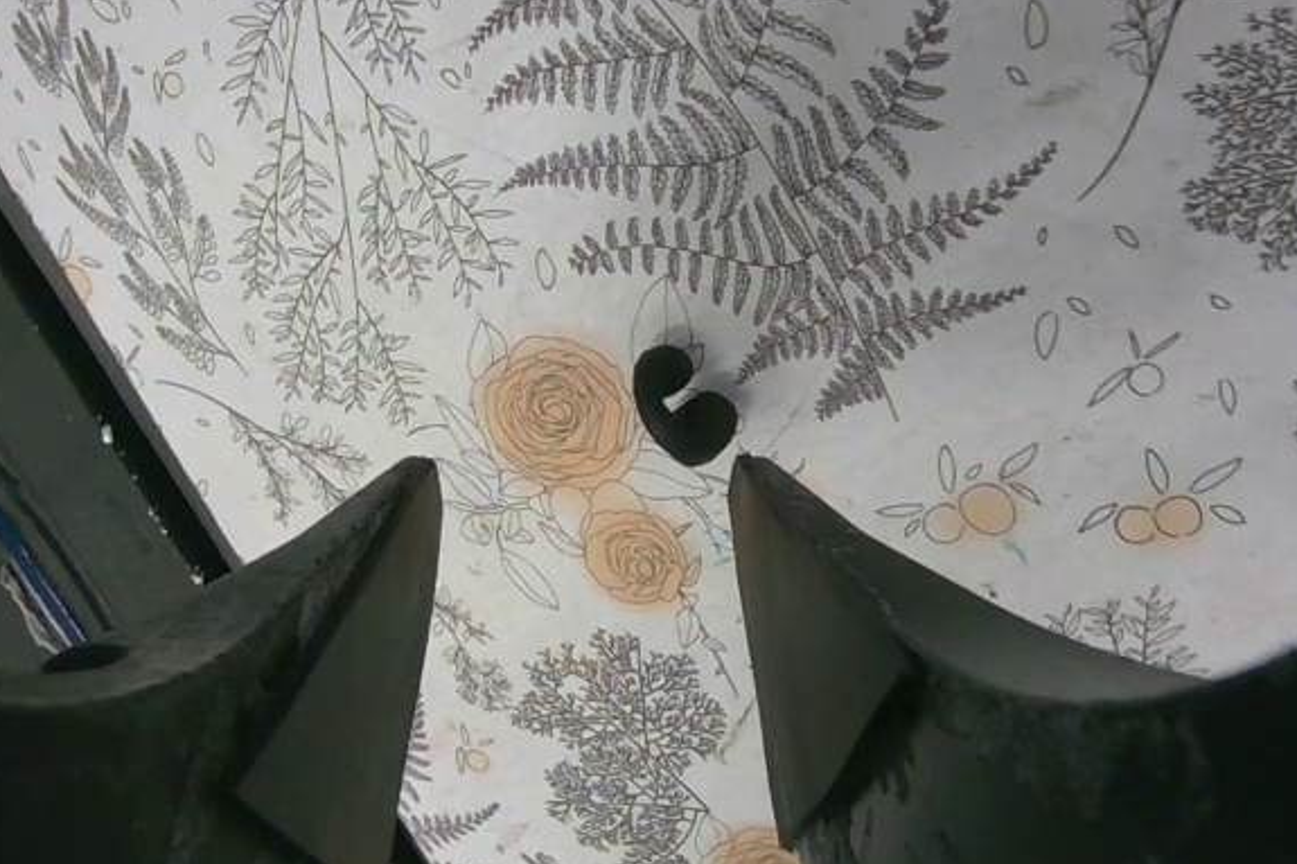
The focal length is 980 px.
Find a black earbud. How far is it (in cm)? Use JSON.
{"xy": [689, 429], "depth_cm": 20.8}
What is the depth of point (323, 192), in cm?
23.1
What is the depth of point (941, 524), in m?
0.215
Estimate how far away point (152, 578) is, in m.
0.294
